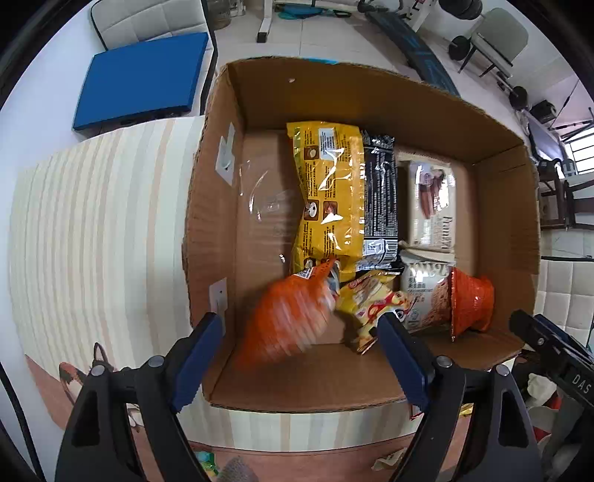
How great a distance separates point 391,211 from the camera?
0.204 m

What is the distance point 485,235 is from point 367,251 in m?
0.199

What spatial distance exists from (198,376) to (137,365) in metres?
0.255

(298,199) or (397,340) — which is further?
(298,199)

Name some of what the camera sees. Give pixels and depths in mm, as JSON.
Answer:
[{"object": "long yellow bag", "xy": [326, 200], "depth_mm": 193}, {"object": "cardboard box", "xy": [371, 100], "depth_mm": 164}, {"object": "orange panda bag", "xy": [286, 318], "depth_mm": 169}, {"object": "black wrapper", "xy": [380, 200], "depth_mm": 201}]

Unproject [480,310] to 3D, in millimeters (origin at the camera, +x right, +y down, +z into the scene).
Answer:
(213, 69, 197)

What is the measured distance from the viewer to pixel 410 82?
13.1 centimetres

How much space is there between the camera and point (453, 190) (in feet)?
0.684

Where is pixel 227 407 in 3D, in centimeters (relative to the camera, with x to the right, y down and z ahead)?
(-4.8, 10.6, 12.2)

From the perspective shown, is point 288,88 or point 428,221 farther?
point 428,221

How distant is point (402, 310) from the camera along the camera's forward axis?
0.196m

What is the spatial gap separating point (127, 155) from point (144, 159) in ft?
0.116

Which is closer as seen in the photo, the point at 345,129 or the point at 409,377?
the point at 409,377

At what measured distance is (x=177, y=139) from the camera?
0.230 meters

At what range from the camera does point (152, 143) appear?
8.90 inches

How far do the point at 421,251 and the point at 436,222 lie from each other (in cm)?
3.7

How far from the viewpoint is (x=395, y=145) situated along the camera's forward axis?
22.7 cm

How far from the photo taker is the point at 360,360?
0.639 ft
